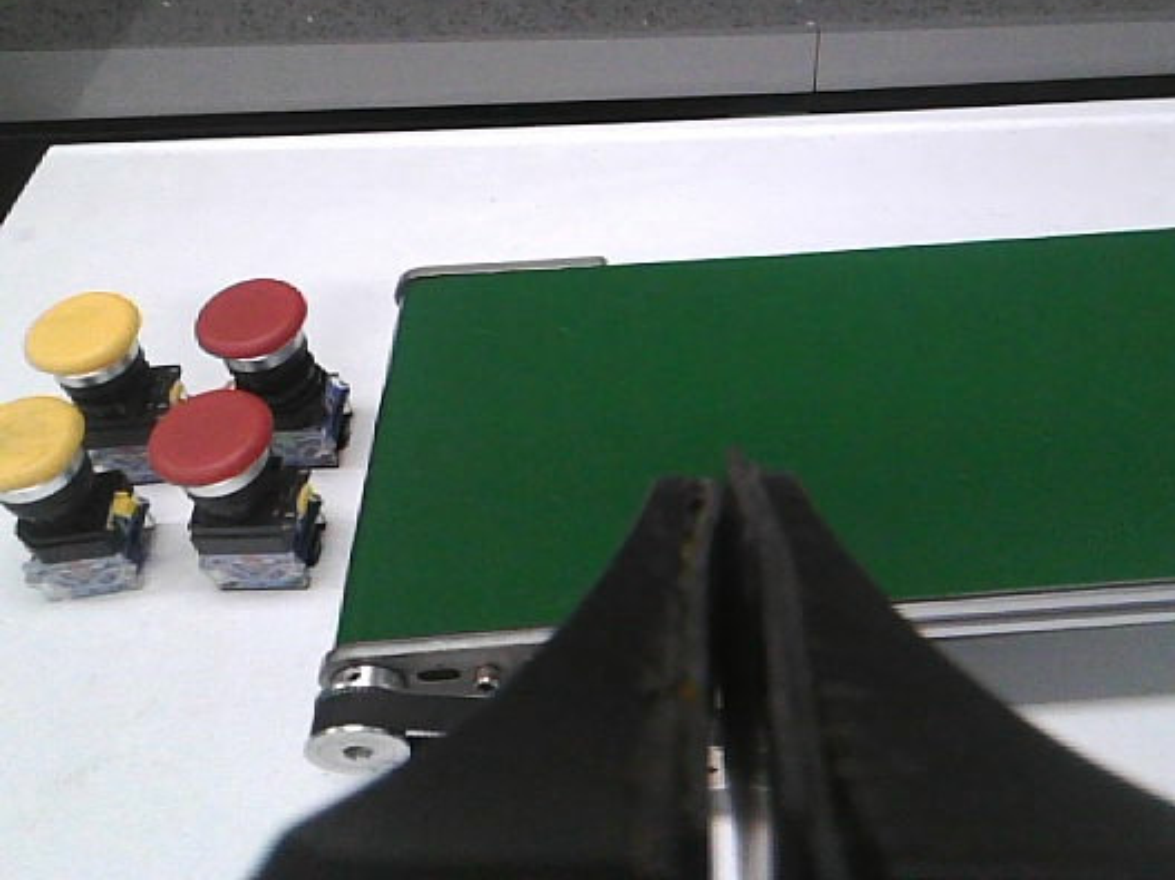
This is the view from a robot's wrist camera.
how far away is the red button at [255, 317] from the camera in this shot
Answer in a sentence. Relative to the camera, the red button at [255, 317] sits at a depth of 15.4 inches.
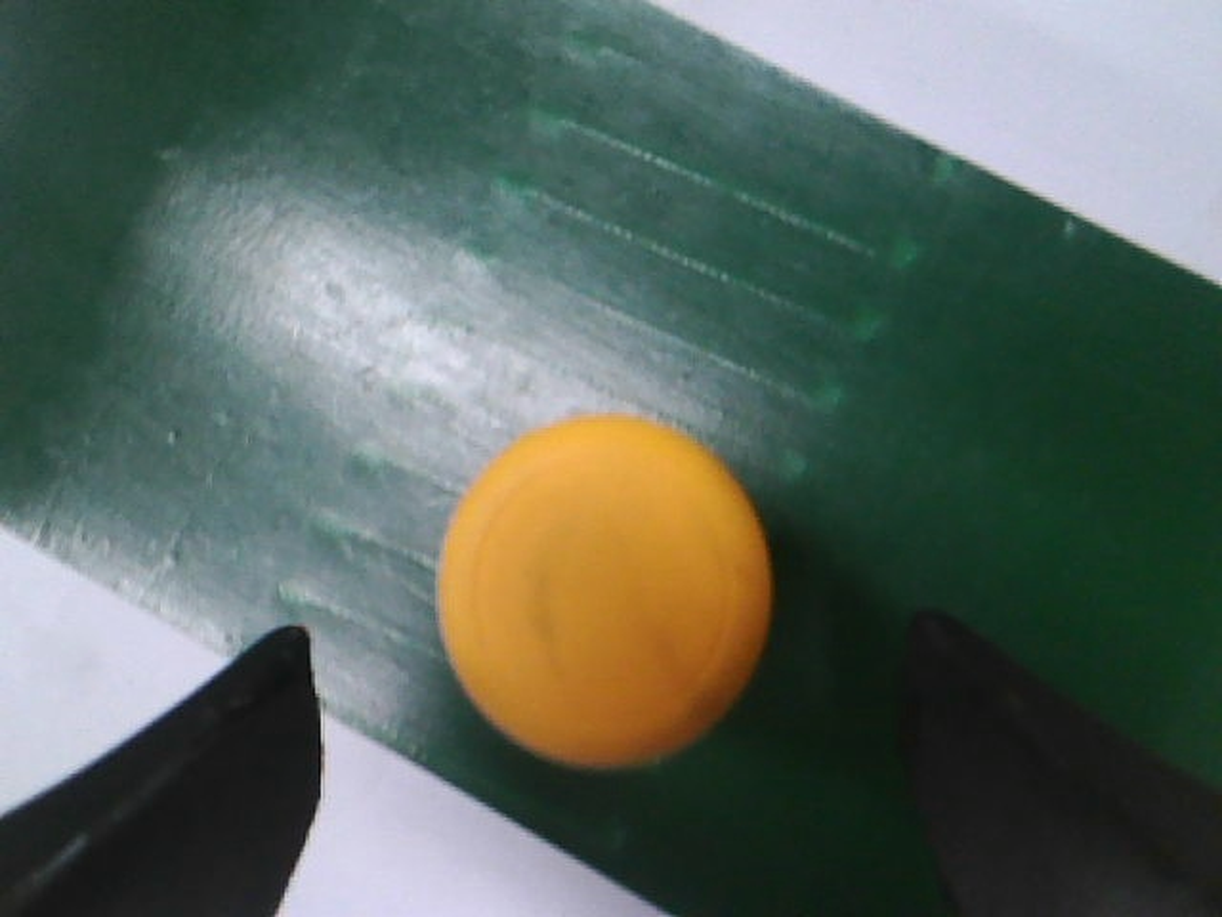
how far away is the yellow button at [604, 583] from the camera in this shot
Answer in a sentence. Relative to the camera, the yellow button at [604, 583] sits at a depth of 4.5 inches.
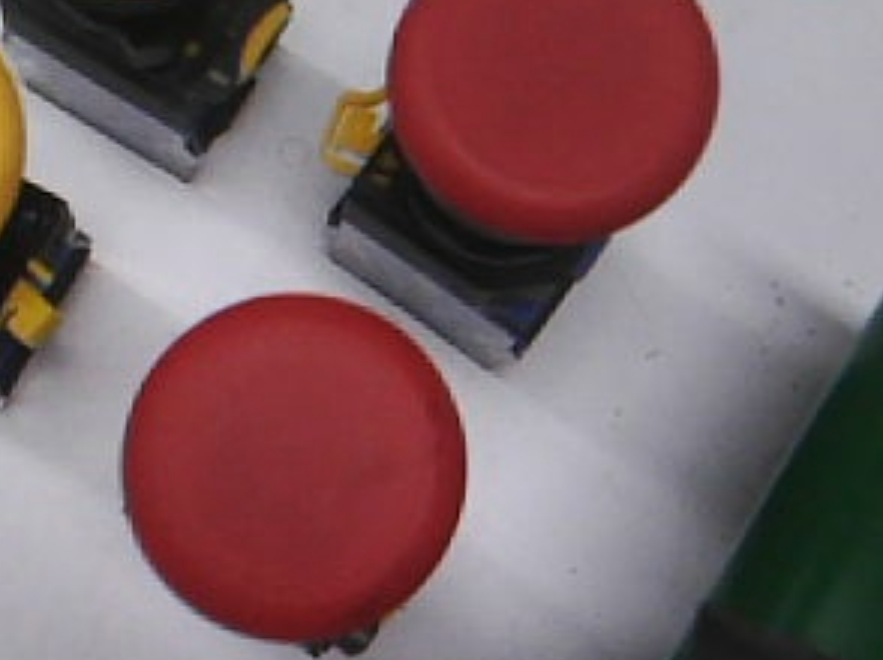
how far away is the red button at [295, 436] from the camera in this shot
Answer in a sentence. Relative to the camera, the red button at [295, 436] sits at a depth of 6.3 inches.
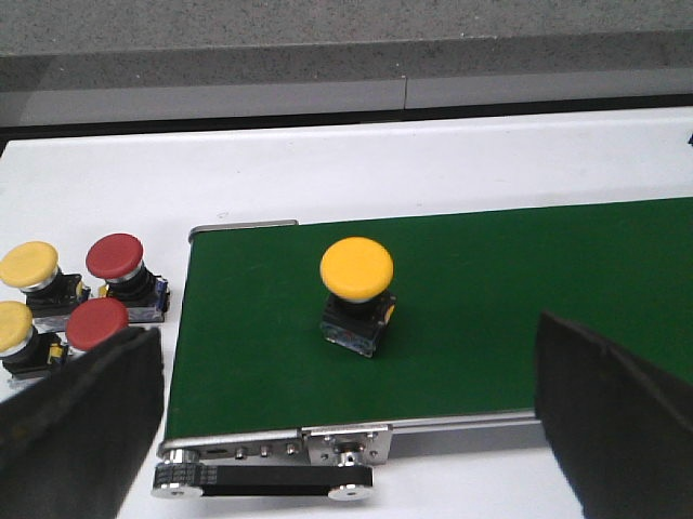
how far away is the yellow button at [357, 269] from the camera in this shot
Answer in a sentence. Relative to the camera, the yellow button at [357, 269] sits at a depth of 11.0 inches.
